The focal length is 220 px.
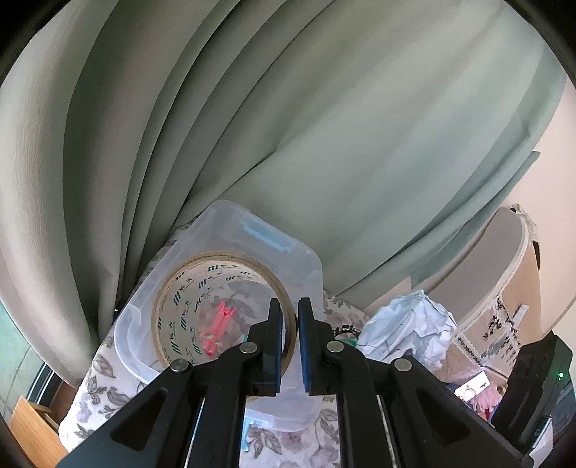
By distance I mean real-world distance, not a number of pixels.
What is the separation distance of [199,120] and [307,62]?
0.199 metres

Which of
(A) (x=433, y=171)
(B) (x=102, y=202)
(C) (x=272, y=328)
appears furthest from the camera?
(A) (x=433, y=171)

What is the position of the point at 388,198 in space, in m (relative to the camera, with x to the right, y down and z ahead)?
(0.203, -0.098, 0.404)

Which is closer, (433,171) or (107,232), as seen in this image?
(107,232)

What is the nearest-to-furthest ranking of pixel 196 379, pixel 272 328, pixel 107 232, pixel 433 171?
1. pixel 196 379
2. pixel 272 328
3. pixel 107 232
4. pixel 433 171

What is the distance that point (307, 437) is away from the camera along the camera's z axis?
0.302 metres

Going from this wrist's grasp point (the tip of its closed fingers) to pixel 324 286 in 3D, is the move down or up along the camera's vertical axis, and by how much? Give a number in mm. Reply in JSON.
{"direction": "down", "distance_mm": 66}

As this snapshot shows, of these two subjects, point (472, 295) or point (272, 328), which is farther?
point (472, 295)

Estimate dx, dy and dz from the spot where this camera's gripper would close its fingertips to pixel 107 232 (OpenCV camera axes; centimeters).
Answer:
(-20.5, -5.2, 6.2)

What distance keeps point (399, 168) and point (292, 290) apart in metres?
0.303

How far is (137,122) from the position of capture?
0.134 meters

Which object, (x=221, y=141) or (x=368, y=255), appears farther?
(x=368, y=255)

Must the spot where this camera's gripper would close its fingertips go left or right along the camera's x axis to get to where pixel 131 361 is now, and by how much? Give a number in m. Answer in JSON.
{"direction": "left", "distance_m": 0.129}

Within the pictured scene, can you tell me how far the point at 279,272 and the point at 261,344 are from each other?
1.068 ft

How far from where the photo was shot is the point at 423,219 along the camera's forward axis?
412mm

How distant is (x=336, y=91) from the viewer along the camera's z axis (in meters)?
0.291

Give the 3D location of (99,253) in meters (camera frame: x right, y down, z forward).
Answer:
(-0.234, 0.007, 0.204)

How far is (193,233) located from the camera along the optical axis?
0.272 meters

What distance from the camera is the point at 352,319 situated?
0.631 metres

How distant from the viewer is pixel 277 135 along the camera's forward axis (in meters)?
0.353

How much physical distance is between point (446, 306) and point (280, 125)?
571 mm

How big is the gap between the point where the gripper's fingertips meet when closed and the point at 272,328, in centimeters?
3.7

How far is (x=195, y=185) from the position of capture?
0.423 meters

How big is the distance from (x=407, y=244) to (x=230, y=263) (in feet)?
1.531

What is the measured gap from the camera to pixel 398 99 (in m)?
0.276

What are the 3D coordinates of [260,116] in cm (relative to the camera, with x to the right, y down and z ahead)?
(-4.5, -22.2, 32.7)

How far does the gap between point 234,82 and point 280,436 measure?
599 mm
